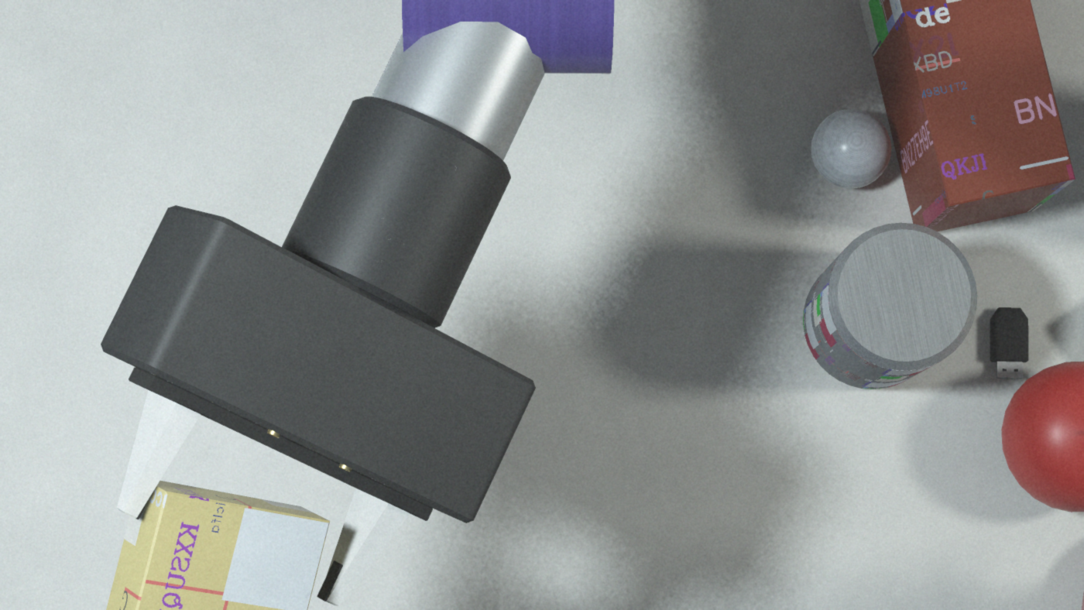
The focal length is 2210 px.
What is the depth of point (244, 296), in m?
0.824
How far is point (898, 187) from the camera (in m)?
1.213
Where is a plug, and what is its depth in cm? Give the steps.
Position in the image: (1009, 341)
Opposite edges: (1009, 307), (1009, 378)
Size in the image = 378 - 307 = 71 px
True size ≈ 3.8 cm
Depth = focal length · true size / size in the image = 2210 · 3.8 / 71 = 118.3 cm
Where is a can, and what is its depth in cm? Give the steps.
Position in the image: (890, 306)
Opposite edges: (838, 256), (941, 360)
Size in the image = √((941 - 838)² + (360 - 256)²) = 146 px
True size ≈ 7.2 cm
Depth = focal length · true size / size in the image = 2210 · 7.2 / 146 = 109.0 cm
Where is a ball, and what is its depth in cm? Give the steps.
Position in the image: (851, 149)
Opposite edges: (823, 176), (879, 120)
Size in the image = √((879 - 823)² + (176 - 120)²) = 79 px
True size ≈ 4.2 cm
Depth = focal length · true size / size in the image = 2210 · 4.2 / 79 = 117.5 cm
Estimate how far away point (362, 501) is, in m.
0.898
